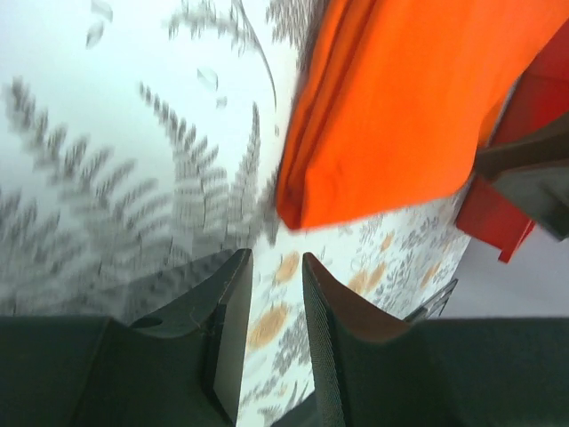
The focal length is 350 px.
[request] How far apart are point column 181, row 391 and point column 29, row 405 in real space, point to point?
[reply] approx. 3.1 cm
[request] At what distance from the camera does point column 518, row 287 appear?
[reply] approx. 66.2 cm
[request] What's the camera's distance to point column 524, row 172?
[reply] approx. 23.8 cm
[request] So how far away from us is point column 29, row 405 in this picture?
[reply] approx. 2.8 cm
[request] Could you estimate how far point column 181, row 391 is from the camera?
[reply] approx. 5.6 cm
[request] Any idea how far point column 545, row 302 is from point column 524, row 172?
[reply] approx. 55.3 cm
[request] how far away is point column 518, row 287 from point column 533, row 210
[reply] approx. 50.8 cm
